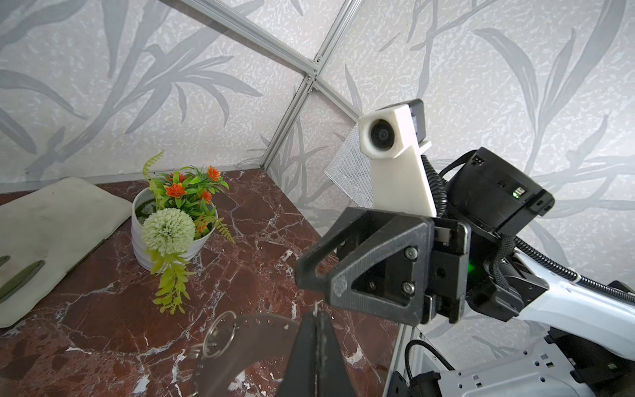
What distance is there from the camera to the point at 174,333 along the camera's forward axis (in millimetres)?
370

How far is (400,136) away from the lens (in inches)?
5.99

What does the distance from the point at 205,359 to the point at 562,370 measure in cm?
53.7

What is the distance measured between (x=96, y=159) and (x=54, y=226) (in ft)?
0.554

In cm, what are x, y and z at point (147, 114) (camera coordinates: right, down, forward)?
(-37.4, -17.1, 49.1)

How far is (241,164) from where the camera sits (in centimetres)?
83.9

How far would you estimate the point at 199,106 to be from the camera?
0.568 metres

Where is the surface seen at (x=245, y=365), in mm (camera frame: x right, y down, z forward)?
(-126, 279, 395)

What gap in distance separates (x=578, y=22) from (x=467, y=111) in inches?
9.38

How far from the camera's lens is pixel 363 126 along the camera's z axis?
0.556ft

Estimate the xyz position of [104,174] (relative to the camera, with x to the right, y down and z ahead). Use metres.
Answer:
(-0.480, -0.050, 0.504)

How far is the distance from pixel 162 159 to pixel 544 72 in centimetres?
95.0

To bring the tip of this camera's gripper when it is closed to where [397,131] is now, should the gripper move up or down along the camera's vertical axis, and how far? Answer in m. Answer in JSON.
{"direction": "up", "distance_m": 0.093}

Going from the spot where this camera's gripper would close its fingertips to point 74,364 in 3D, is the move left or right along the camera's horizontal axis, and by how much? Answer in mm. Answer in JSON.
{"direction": "left", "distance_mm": 313}

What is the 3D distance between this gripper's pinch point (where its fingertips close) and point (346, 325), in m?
0.561

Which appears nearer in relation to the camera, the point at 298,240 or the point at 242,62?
the point at 242,62

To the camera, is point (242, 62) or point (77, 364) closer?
point (77, 364)

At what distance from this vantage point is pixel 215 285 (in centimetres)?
46.2

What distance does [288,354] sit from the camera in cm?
45.0

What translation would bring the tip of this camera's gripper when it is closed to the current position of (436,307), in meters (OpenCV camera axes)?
(0.084, 0.021, 0.061)

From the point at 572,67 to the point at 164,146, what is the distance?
96.6 cm

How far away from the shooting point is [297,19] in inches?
23.21

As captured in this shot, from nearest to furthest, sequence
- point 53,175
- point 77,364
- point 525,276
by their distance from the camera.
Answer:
point 525,276 < point 77,364 < point 53,175

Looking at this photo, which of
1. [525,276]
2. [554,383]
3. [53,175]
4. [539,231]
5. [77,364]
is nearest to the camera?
[525,276]

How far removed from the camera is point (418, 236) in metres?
0.142

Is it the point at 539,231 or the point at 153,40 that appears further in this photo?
the point at 539,231

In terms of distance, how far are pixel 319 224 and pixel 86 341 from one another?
655 mm
